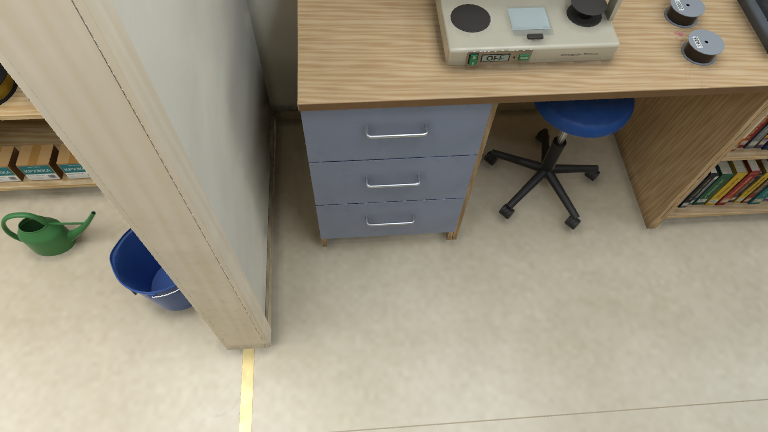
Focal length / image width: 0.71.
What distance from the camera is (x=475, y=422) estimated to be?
5.948 feet

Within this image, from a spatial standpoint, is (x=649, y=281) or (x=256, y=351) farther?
(x=649, y=281)

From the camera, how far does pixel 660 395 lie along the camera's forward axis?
6.139 feet

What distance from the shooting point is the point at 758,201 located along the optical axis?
2.12 metres

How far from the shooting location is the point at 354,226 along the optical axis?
1948mm

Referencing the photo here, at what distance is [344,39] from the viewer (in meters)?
1.46

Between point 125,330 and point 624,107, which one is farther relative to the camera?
point 125,330

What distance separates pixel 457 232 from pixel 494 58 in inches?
32.76

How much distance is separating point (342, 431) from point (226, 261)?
0.79 metres

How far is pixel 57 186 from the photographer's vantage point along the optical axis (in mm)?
2084

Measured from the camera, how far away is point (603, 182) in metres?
2.29

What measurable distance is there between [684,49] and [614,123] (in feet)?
1.04

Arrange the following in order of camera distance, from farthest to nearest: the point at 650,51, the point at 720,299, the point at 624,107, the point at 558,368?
the point at 720,299 > the point at 558,368 > the point at 624,107 > the point at 650,51

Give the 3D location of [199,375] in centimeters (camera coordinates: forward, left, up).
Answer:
(186.4, 62.3, -53.8)

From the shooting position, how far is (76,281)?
2.02 m

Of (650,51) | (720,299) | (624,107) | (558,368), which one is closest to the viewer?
(650,51)

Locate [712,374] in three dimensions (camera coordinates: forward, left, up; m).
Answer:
(1.911, -1.137, -0.548)

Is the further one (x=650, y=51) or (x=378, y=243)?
(x=378, y=243)

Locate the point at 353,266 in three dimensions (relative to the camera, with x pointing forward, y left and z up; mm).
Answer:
(2076, 115, -190)

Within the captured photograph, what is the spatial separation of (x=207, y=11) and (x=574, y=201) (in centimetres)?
157.0

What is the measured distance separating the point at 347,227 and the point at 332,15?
73.8 cm

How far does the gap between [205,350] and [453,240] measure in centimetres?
98.8

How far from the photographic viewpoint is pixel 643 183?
7.196 ft
